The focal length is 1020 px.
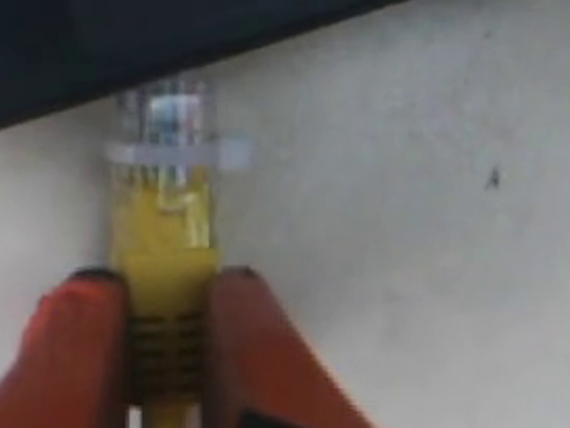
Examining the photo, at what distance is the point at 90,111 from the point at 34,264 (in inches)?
0.81

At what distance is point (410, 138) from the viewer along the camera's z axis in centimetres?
13.8

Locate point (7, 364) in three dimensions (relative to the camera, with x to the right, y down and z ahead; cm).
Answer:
(-3.5, 1.9, 12.9)

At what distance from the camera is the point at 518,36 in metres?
0.140

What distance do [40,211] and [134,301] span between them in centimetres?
2.2

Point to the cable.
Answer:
(163, 243)

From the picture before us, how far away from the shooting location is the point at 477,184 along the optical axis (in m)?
0.140

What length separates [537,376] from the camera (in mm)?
143

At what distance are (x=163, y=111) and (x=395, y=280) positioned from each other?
0.041 m

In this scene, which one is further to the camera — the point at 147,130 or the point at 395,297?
the point at 395,297

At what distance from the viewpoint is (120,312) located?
4.16 inches

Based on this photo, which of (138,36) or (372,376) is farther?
(372,376)

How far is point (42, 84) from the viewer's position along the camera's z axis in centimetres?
10.3

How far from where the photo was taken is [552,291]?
5.62 inches

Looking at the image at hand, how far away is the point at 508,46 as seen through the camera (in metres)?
0.140

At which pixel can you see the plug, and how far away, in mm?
(172, 128), 116 mm

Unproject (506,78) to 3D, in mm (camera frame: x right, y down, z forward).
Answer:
(29, -18, 140)

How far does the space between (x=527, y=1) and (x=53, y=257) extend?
71 mm

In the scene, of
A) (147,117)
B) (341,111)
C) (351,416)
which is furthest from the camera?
(341,111)
